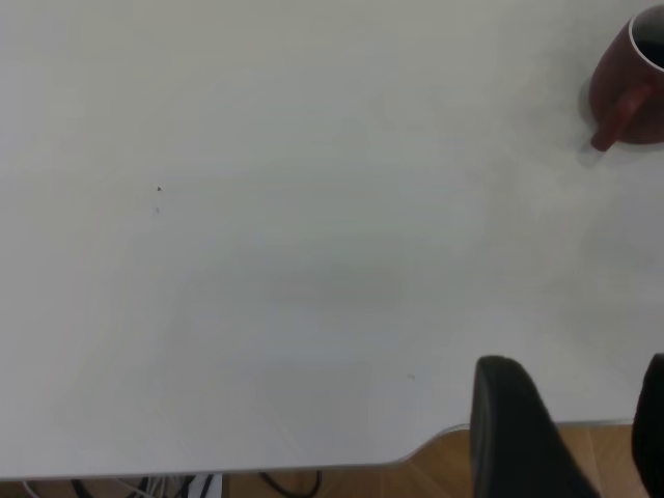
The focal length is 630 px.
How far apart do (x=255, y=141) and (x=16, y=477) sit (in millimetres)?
324

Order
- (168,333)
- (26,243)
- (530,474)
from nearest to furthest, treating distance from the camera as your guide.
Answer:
(530,474) → (168,333) → (26,243)

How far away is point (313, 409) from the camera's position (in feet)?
1.546

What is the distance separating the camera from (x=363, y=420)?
0.468 m

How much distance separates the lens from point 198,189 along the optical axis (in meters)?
0.550

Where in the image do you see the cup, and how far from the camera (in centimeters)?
(627,89), 51.9 centimeters

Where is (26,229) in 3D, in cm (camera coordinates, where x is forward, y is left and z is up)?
(53.4, 26.0, 2.2)

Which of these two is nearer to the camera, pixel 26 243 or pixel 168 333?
pixel 168 333

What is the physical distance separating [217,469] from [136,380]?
0.092 meters

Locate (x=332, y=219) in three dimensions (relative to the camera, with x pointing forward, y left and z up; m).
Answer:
(0.538, 0.006, 0.032)

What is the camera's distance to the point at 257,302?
1.661 ft

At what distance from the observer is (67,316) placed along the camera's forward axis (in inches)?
19.73

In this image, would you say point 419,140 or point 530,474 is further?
point 419,140

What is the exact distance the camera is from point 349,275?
51.6 cm

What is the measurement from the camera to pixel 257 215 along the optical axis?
539 millimetres

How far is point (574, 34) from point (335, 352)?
394 millimetres

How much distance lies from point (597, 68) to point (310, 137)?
261 mm

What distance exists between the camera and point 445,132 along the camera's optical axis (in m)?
0.575
